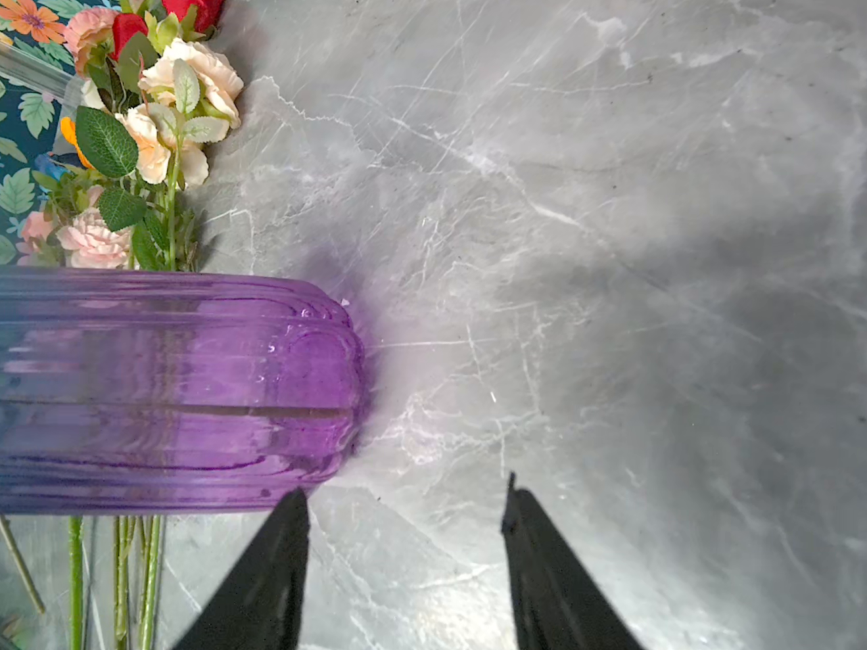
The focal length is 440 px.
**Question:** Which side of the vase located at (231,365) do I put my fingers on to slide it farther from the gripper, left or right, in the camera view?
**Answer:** right

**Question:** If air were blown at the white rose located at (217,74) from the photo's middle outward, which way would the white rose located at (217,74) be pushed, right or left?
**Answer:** left

